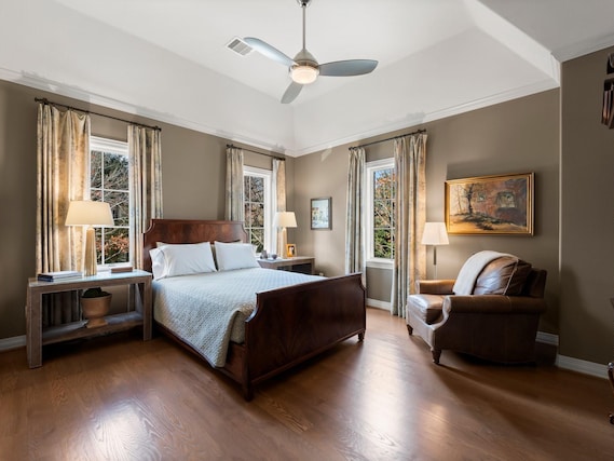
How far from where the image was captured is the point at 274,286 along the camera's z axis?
3049mm

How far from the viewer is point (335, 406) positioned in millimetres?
2154

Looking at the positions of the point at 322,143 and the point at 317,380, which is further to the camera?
the point at 322,143

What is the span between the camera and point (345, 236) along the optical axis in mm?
5153

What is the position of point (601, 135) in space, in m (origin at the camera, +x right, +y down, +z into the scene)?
(2.52, -0.81, 2.59)

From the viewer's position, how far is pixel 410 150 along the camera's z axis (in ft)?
14.1

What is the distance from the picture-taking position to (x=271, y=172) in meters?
5.67

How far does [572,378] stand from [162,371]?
3.57 meters

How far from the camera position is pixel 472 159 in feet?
12.7

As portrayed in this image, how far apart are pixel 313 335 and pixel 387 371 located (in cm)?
74

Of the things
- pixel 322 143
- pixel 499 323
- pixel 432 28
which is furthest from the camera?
pixel 322 143

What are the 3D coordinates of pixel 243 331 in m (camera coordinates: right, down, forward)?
(-0.49, 0.79, 2.30)

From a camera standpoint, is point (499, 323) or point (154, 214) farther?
point (154, 214)

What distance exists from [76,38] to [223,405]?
4054 mm

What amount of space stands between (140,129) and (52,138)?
3.17ft

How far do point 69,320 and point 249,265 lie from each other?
2.19 metres

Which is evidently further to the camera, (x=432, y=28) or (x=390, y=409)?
(x=432, y=28)

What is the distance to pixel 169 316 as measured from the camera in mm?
3149

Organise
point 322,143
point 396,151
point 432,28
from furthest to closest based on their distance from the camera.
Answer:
point 322,143, point 396,151, point 432,28

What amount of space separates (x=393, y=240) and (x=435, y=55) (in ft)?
8.42

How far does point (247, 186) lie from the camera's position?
542 centimetres

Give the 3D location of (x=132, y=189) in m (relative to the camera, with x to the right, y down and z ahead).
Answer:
(-2.29, -0.54, 3.85)

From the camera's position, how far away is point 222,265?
4.21 m
